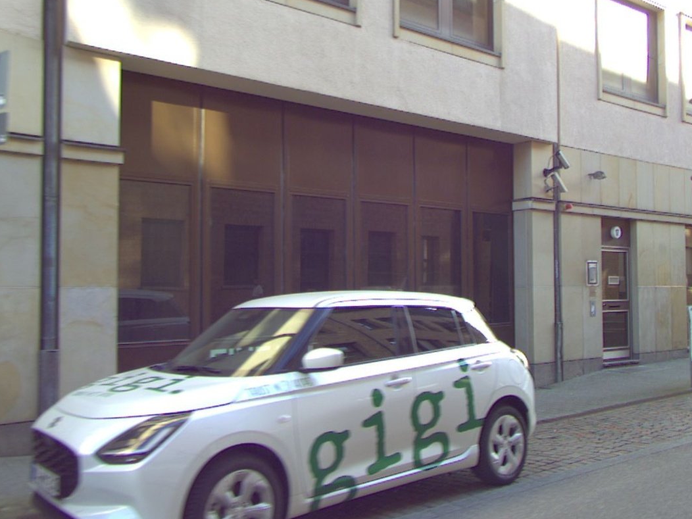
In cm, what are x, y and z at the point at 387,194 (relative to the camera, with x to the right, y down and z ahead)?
(61, -95, 989)

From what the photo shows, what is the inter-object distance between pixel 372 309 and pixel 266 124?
14.6 ft

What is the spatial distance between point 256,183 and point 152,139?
4.93ft

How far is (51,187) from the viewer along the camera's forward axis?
6.56m

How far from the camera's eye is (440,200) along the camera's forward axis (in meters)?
10.6

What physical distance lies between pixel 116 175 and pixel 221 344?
12.5ft

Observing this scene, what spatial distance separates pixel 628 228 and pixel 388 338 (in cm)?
1015

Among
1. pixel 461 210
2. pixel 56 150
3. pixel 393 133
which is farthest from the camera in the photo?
pixel 461 210

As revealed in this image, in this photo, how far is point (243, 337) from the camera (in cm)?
419

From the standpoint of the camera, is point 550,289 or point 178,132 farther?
point 550,289

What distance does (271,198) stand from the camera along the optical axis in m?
8.65

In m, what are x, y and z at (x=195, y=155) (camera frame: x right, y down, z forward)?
(-1.88, -1.24, 7.94)

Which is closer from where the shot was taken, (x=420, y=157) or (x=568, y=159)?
(x=420, y=157)

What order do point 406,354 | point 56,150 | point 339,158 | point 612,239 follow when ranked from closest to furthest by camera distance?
point 406,354 → point 56,150 → point 339,158 → point 612,239

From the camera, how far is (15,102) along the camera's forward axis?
6.21 m

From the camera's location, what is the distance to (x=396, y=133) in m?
10.0

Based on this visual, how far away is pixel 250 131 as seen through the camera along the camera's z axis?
8412 mm

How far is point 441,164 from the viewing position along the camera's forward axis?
10614 mm

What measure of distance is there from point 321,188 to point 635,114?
309 inches

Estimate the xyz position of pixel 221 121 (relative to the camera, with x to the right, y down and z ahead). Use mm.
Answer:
(-1598, -1692, 8172)

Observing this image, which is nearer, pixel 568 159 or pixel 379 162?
pixel 379 162

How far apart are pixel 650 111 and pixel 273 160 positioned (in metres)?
9.13

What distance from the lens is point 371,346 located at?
5.03 metres
